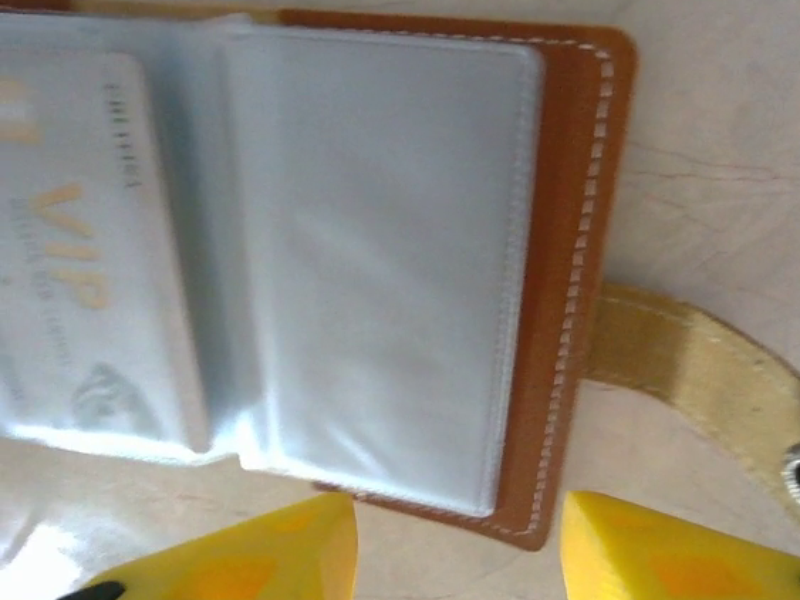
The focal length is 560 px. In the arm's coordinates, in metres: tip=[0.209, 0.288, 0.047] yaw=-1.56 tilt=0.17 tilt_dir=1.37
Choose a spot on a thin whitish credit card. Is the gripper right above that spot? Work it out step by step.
Thin whitish credit card: at (95, 344)
Where the gripper would land: (477, 424)
Offset right in the picture ≈ -0.084 m
Offset up in the picture ≈ 0.015 m
Picture right, in the arm's axes = (cos(yaw), sin(yaw)) = (cos(-1.56), sin(-1.56)) = (0.011, -1.000)
Picture up, in the arm's axes = (-sin(yaw), cos(yaw)) = (1.000, 0.011)
Move = offset right × picture right + offset up × picture up = -0.084 × (0.011, -1.000) + 0.015 × (1.000, 0.011) = (0.014, 0.084) m
Goal = tip + move = (0.209, 0.288) + (0.014, 0.084) = (0.223, 0.372) m
Distance to move = √(0.014² + 0.084²) = 0.085 m
Lined up (within 0.02 m)? 0.085 ≥ 0.02, so no
